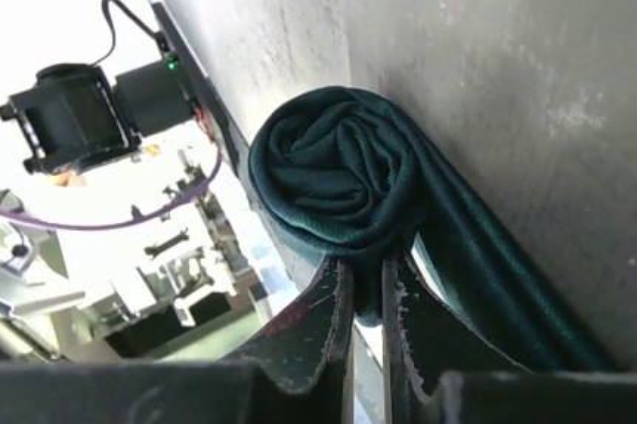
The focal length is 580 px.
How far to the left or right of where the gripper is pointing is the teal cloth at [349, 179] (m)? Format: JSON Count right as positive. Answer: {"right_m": -0.005}
